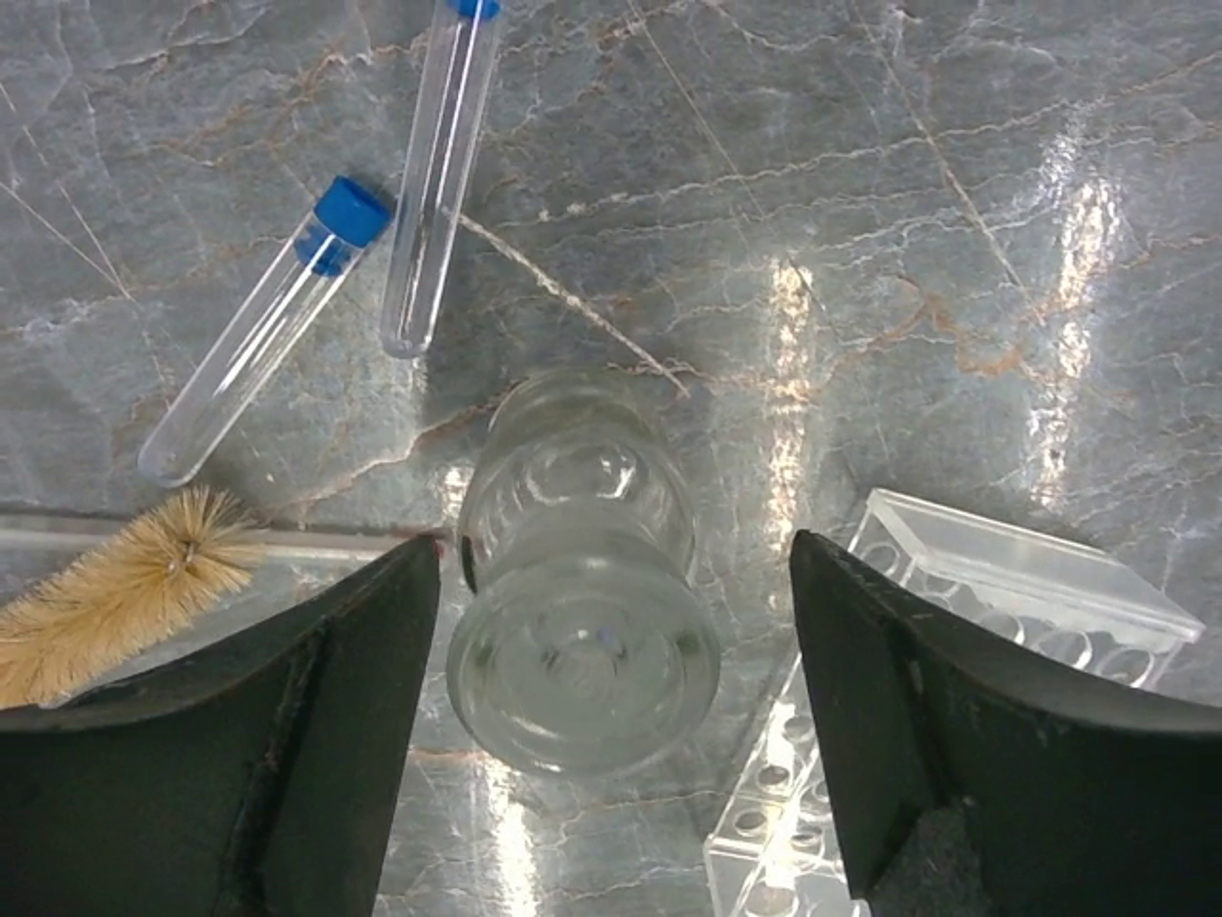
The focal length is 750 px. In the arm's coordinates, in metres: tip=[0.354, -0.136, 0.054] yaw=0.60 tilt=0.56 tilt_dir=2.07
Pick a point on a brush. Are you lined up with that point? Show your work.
Brush: pixel (134, 591)
Spot straight below the gripper: (613, 555)
Gap right in the picture ≈ -0.109 m
Gap up in the picture ≈ -0.016 m
Picture right, in the arm's axes = (cos(yaw), sin(yaw)) = (cos(0.60), sin(0.60)) = (0.825, 0.565)
Picture up, in the arm's axes = (-sin(yaw), cos(yaw)) = (-0.565, 0.825)
Move = gap right * picture right + gap up * picture up = -0.109 * (0.825, 0.565) + (-0.016) * (-0.565, 0.825) = (-0.081, -0.075) m
Goal = tip + move = (0.354, -0.136) + (-0.081, -0.075) = (0.273, -0.211) m
Length of the move = sqrt((-0.081)^2 + (-0.075)^2) = 0.110 m
Lined up (within 0.02 m)? 0.110 >= 0.02, so no
